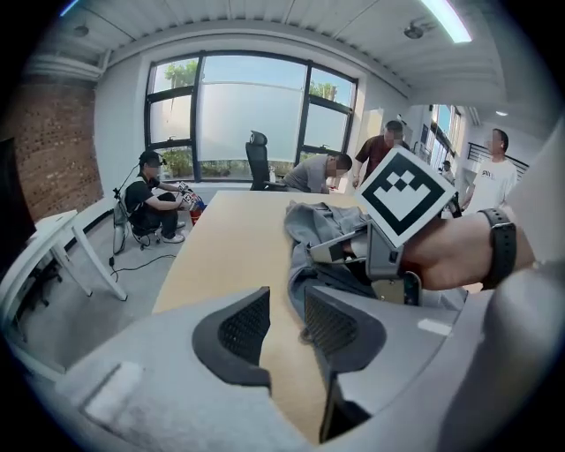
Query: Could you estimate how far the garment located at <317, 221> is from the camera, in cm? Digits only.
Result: 31.8
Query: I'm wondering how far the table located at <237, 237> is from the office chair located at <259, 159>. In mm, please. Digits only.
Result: 1366
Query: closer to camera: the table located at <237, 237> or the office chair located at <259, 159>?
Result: table
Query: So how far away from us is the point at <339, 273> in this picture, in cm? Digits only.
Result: 20.2
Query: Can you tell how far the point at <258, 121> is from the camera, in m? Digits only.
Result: 1.726
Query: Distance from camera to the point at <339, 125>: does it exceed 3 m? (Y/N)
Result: N
